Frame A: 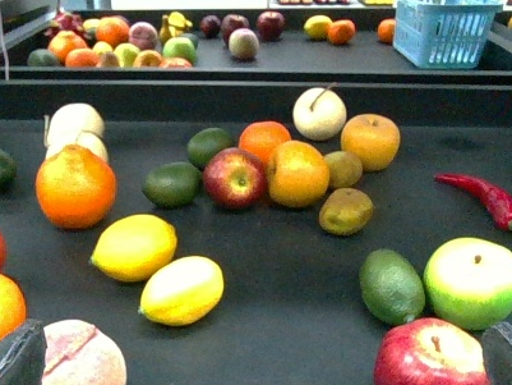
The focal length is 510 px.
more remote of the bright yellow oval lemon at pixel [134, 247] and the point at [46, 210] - The point at [46, 210].
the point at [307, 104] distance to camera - 86.4 centimetres.
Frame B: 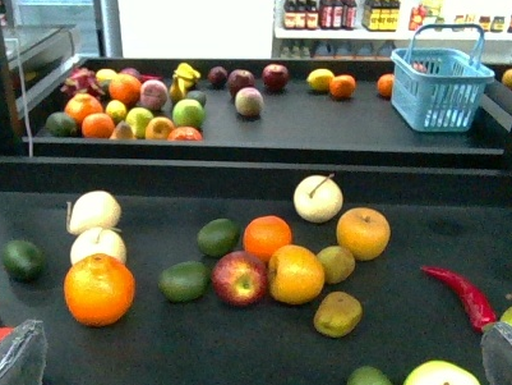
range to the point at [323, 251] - 78.5 centimetres.
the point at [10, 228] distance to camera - 89.7 centimetres.
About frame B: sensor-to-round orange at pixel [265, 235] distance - 79.1 centimetres.
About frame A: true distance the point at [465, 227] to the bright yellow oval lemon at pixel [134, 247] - 41.6 centimetres.
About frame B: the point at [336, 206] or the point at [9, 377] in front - The point at [9, 377].
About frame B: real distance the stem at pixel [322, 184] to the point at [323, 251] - 18.6 centimetres.
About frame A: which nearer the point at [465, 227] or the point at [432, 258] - The point at [432, 258].
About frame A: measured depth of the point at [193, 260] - 49.2 centimetres.
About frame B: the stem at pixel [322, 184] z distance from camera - 93.8 centimetres.
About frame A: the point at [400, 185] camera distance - 75.8 centimetres.
